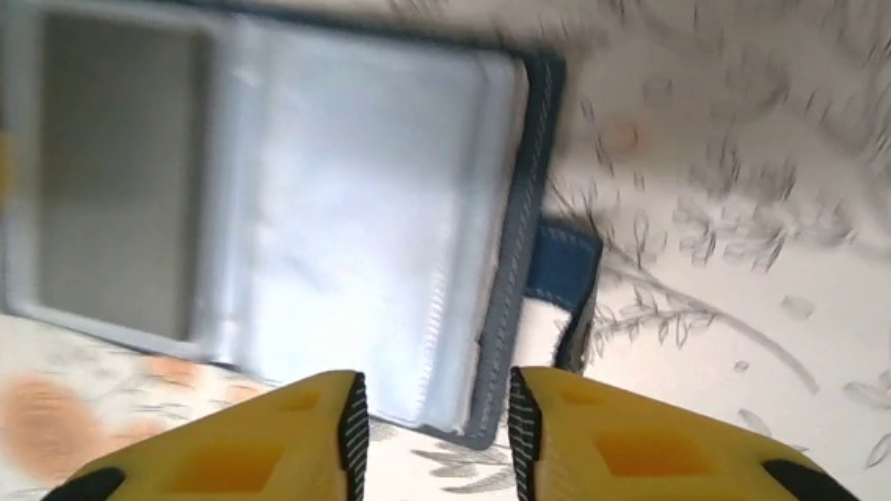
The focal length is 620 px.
Input: remaining TCP advance to the card holder @ (204, 198)?
Options: 8 centimetres | 4 centimetres | 17 centimetres
Output: 8 centimetres
Input: Where's the card holder @ (204, 198) relative to the claw, left or right?
Options: left | right
Output: left
